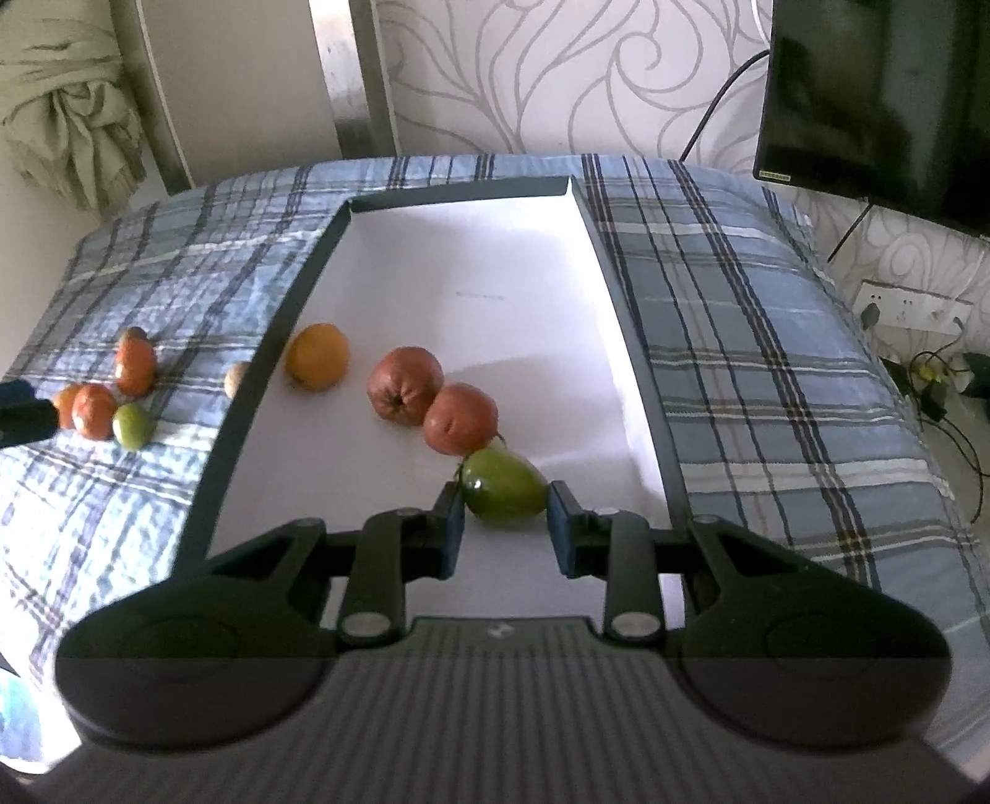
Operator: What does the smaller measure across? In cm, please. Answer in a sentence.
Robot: I'd estimate 2.8 centimeters.
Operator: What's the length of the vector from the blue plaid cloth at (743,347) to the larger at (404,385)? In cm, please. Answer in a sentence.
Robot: It's about 18.7 centimeters.
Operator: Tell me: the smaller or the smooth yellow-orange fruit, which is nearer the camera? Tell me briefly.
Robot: The smaller, it seems.
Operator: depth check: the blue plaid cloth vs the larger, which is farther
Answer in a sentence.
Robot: The blue plaid cloth is further.
